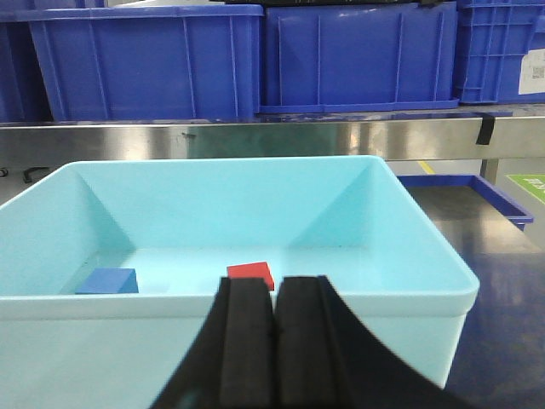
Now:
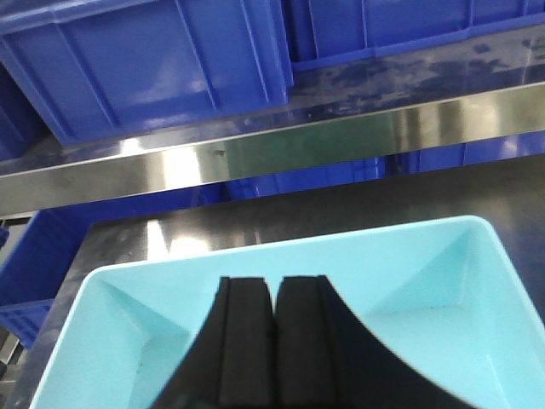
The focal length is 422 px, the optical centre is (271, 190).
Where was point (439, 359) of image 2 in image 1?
[340, 270]
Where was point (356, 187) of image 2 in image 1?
hidden
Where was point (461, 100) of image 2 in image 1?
[383, 128]
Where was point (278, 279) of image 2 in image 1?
[221, 191]
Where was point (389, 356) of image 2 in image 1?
on the gripper
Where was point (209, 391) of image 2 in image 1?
on the gripper
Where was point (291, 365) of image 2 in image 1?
on the gripper
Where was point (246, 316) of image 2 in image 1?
on the gripper
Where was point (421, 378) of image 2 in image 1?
on the gripper
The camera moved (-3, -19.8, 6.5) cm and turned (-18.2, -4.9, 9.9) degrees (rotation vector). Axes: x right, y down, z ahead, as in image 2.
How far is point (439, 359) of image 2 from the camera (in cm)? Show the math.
Same point in image 1: (340, 270)
Lens distortion: small
With the camera's turn undone = (340, 270) rotated by (18.2, 4.9, -9.9) degrees = (379, 119)
Shift in y = 119 - 359 = -240 px
Pixels from centre = 119 - 190 = -71 px
Depth = (focal length * move down - pixels from centre * move ahead) / shift = (422 * (-19.8) - (-71) * 6.5) / (-240) = (-8355.6 - (-461.5)) / (-240) = -7894.1 / (-240) = 32.9 cm
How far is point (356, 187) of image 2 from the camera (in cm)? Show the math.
Same point in image 1: hidden, so can't triangulate
Depth by eye ~ 49.2 cm
